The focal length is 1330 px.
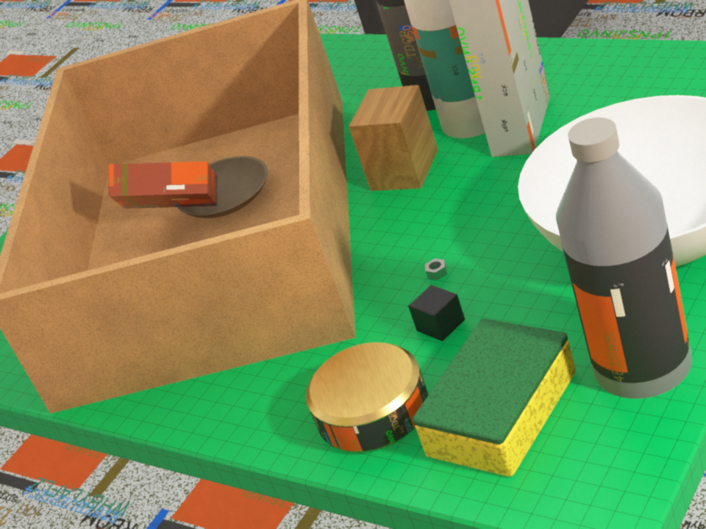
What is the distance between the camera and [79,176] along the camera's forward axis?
1.282 metres

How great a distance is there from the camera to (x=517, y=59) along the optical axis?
114.7 cm

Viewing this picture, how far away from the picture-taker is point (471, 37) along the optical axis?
1.122m

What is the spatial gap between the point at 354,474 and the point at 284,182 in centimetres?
40.1

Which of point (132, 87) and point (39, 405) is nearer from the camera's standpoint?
point (39, 405)

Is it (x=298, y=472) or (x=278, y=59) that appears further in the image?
(x=278, y=59)

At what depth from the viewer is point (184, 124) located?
4.458 ft

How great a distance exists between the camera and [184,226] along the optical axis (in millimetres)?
1249

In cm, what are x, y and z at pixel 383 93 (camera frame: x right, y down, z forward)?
(2.7, -15.4, 119.7)

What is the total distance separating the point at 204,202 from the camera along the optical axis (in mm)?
1223

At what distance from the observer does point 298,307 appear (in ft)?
3.387

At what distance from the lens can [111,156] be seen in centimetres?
137.8

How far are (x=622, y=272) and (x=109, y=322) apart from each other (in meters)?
0.408

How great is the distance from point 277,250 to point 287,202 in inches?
9.30

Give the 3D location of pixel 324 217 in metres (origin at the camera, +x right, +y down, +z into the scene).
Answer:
(-0.022, -0.037, 1.052)

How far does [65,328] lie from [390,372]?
0.872ft

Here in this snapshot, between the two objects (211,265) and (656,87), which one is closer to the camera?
(211,265)
